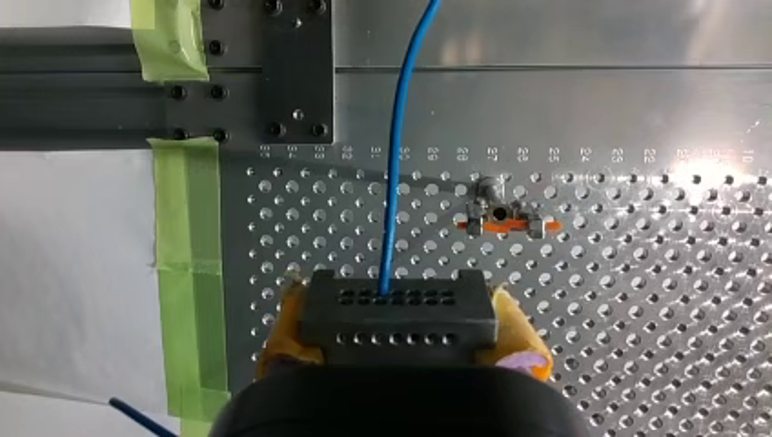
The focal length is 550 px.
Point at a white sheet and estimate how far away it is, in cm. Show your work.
Location: (73, 274)
Edges: (82, 152), (82, 394)
Apparent size = 394 - 152 = 242 px
Physical size: about 19.4 cm
Distance = focal length * physical size / apparent size = 550 * 19.4 / 242 = 44.1 cm
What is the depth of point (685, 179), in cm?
35.7
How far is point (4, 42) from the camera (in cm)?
40.5
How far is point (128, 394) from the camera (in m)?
0.436
